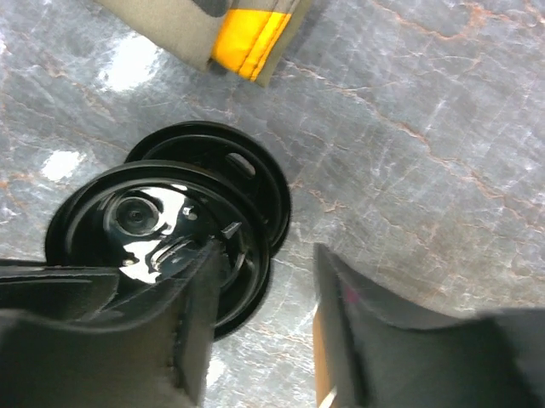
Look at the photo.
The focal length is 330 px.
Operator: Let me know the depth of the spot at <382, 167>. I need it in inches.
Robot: About 8.5 in
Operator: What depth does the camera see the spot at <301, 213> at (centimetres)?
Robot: About 22.6 cm
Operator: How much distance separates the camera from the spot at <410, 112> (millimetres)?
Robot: About 205 mm
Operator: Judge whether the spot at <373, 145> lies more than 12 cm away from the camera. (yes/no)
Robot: Yes
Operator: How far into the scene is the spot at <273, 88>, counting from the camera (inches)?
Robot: About 7.7 in
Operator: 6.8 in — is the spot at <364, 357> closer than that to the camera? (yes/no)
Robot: Yes
